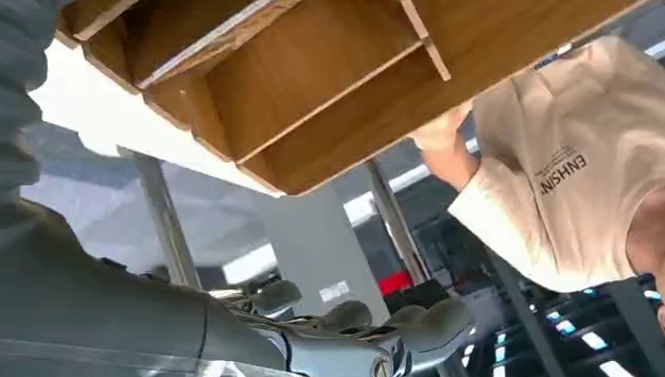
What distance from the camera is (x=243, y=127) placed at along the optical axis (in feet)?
0.71

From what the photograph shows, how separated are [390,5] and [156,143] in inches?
11.31

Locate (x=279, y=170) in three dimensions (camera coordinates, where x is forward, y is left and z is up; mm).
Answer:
(238, 27, 9)

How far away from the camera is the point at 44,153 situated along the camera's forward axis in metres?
1.58

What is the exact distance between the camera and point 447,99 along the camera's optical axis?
8.02 inches

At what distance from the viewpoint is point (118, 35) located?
0.18m

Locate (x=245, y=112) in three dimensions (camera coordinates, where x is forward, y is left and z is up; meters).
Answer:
(0.216, 0.040, 0.035)

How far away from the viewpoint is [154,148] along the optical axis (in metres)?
0.42

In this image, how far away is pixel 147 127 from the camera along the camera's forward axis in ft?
1.24

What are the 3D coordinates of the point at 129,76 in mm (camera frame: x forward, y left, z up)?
(175, 76, 42)

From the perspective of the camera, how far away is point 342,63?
19.5 centimetres

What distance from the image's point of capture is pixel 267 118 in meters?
0.21

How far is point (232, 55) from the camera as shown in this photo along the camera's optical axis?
0.730ft
